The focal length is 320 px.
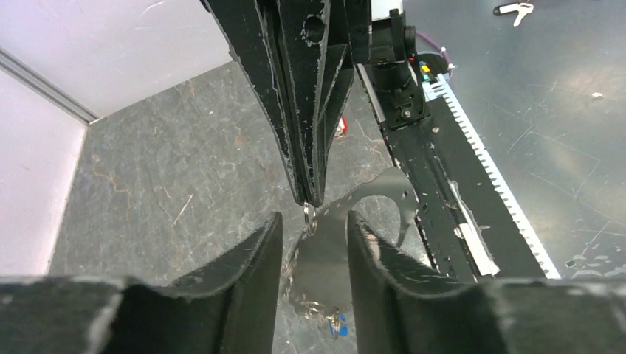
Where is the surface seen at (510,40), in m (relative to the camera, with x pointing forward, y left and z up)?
(0.542, -0.330, 0.236)

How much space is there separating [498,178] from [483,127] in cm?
8.9

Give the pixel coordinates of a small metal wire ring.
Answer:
(310, 218)

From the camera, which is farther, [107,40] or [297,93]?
[107,40]

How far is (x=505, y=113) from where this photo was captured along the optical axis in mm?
483

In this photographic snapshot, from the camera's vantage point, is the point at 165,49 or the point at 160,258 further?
the point at 165,49

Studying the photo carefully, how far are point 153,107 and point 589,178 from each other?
0.861 metres

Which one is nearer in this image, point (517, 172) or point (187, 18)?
point (517, 172)

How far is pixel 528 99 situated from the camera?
48.0 cm

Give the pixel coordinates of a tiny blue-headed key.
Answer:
(336,326)

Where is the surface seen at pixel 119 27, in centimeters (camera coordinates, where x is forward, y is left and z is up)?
(69.8, 44.0, 33.3)

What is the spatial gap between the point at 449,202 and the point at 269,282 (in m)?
0.393

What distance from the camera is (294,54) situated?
0.118 metres

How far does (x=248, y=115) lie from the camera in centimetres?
66.0

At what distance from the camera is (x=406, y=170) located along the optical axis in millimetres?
491

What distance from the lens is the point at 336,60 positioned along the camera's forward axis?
0.492 ft

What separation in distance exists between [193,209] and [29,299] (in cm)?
59.0

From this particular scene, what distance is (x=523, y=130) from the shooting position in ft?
1.510

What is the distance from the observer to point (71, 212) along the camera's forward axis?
692mm
